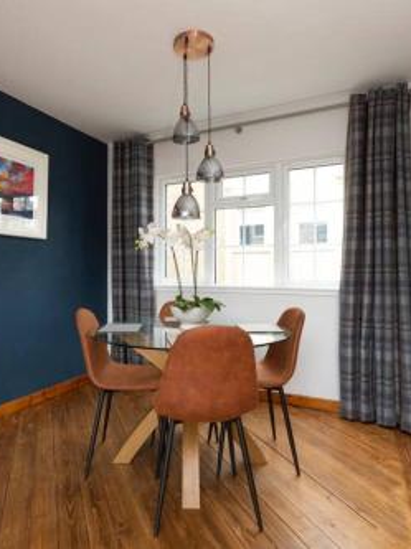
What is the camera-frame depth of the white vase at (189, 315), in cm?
231.1
